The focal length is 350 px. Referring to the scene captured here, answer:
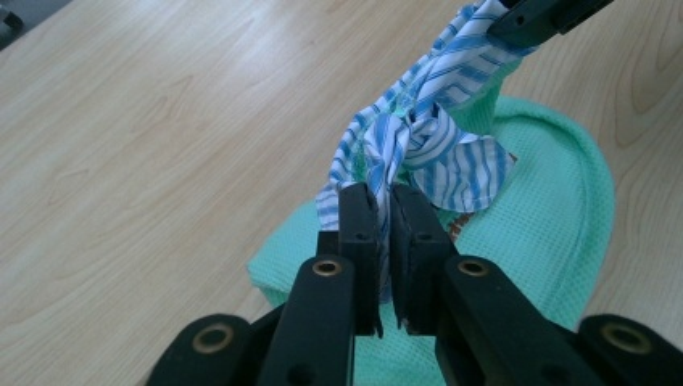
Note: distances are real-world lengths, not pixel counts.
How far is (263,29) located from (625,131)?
0.259m

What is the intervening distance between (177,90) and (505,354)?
0.904 ft

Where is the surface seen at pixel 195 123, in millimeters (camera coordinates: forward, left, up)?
(244, 102, 49)

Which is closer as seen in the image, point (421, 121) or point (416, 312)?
point (416, 312)

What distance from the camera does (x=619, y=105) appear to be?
0.681ft

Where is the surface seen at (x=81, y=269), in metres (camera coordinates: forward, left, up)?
(0.204, 0.153, -0.045)

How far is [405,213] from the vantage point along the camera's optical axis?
0.278ft

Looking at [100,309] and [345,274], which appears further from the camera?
[100,309]

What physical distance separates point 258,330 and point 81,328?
18.2cm

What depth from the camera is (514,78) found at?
227mm

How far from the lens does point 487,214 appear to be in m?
0.182

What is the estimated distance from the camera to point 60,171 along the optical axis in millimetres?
239

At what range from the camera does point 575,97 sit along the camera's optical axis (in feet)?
0.702

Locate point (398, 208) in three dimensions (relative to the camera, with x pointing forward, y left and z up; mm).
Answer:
(88, -14, -4)

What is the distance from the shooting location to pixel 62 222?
220 millimetres

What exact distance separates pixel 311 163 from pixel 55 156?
0.187m

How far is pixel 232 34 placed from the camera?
11.09 inches

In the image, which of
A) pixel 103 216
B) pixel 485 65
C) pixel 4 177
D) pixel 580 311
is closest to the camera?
pixel 485 65

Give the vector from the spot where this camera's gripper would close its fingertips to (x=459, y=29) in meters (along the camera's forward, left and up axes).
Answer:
(0.010, -0.032, 0.066)

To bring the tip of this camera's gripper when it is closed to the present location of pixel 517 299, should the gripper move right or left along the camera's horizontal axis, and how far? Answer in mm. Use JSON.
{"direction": "right", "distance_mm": 21}

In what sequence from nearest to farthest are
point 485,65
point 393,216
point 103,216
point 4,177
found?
point 393,216, point 485,65, point 103,216, point 4,177

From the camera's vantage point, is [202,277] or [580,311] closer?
[580,311]

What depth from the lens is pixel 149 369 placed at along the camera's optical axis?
17.4 cm

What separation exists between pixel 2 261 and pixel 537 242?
0.309 meters

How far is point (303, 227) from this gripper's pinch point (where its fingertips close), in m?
0.073

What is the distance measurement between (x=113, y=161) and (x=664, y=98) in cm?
35.0

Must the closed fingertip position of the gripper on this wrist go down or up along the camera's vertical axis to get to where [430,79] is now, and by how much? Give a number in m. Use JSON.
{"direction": "up", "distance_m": 0.045}
